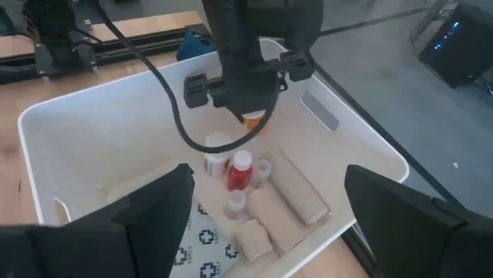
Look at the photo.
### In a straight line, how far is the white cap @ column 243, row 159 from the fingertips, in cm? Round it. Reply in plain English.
The distance separating the white cap @ column 243, row 159 from the fingertips is 32 cm.

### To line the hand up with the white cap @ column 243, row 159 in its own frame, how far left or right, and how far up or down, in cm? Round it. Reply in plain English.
To center the white cap @ column 243, row 159 on the tool axis, the gripper moves 2 cm to the left and 13 cm down.

